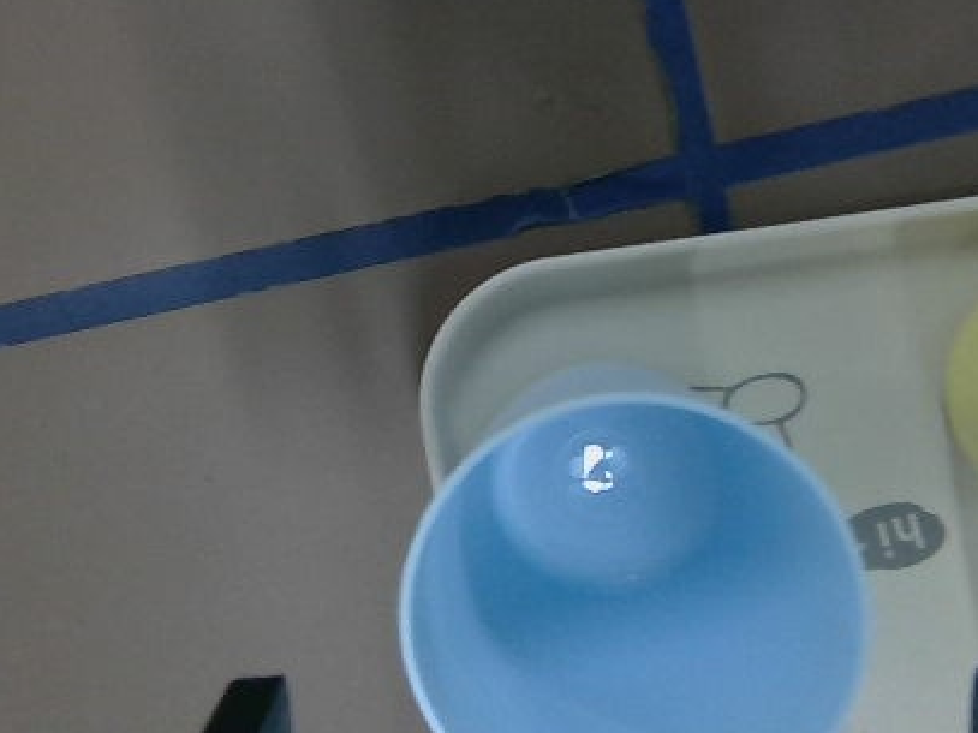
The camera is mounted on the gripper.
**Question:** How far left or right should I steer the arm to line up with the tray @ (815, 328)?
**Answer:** Right: 5.0 centimeters.

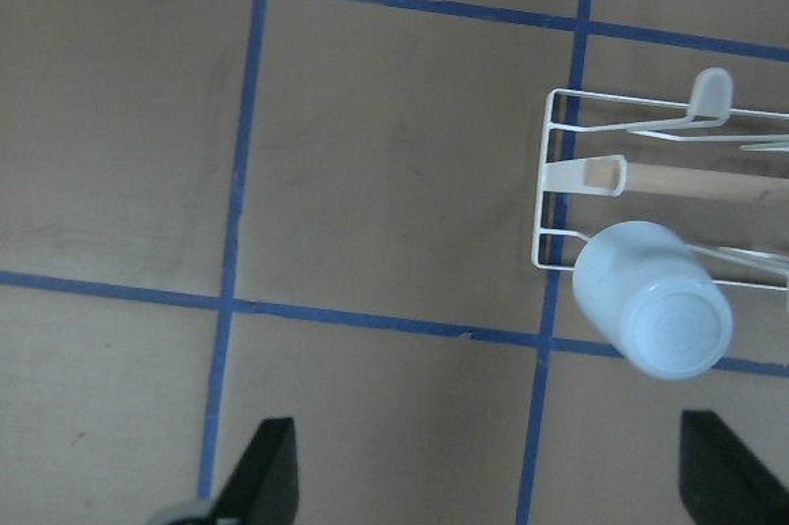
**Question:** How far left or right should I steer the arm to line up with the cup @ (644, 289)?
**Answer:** Right: 9.3 centimeters.

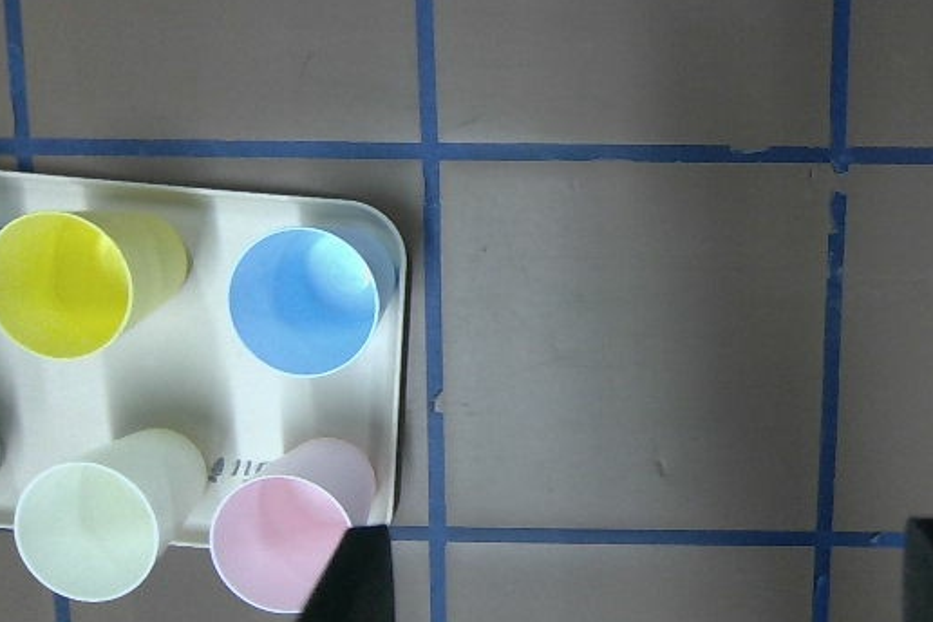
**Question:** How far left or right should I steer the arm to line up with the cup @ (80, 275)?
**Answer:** Left: 29.7 centimeters.

